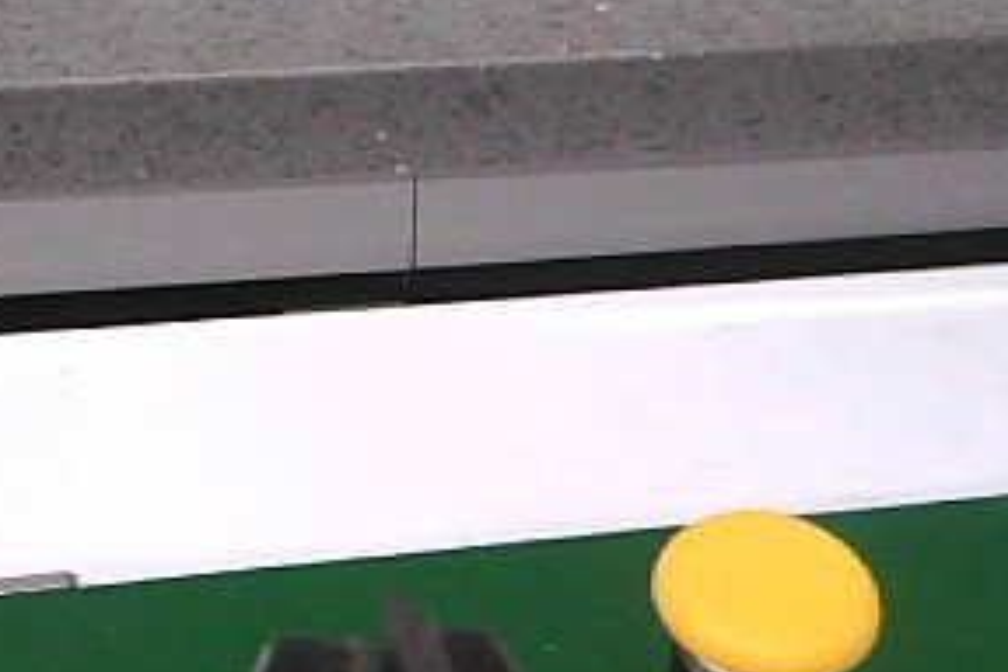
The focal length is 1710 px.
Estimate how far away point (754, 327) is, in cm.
58.5
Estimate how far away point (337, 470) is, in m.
0.53
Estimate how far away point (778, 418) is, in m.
0.55
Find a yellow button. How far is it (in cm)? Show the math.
Location: (768, 596)
Endpoints: (656, 598), (880, 598)
Apparent span = 880 - 656 = 224 px
Real span ≈ 4.0 cm
Depth = focal length * real span / apparent span = 1710 * 4.0 / 224 = 30.5 cm
